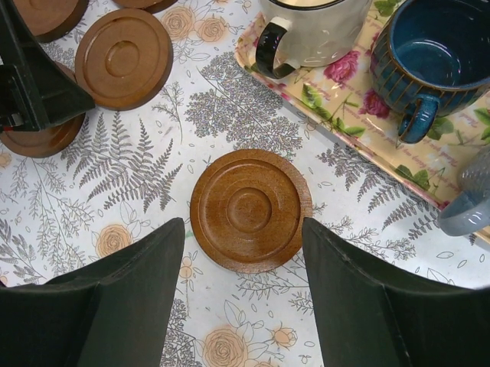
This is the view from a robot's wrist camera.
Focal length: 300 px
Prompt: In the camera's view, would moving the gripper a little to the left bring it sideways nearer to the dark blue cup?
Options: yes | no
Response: no

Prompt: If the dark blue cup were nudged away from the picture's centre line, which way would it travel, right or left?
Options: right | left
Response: right

